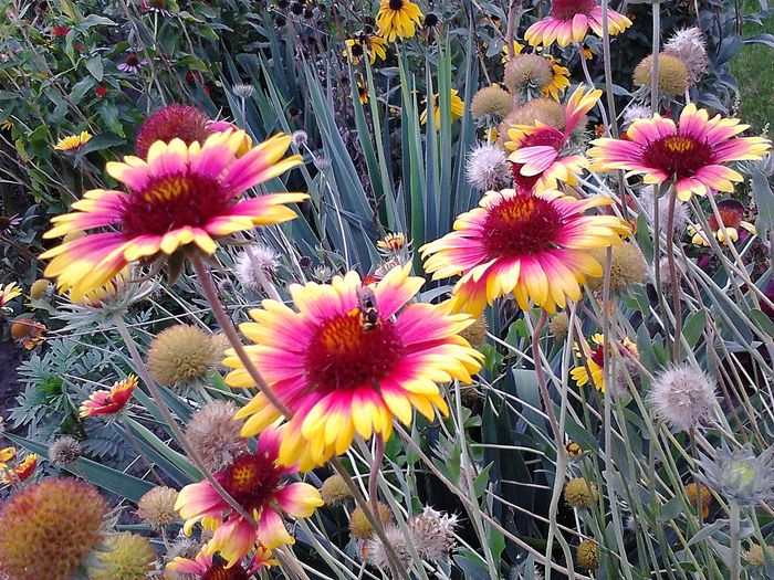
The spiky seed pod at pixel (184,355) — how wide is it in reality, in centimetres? 2.9 centimetres
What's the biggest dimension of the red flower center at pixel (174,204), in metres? 0.030 metres
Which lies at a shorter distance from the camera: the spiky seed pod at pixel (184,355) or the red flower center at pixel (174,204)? the red flower center
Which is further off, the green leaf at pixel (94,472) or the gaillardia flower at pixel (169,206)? the green leaf
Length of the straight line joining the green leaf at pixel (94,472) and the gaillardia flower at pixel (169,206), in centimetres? 28.9 centimetres
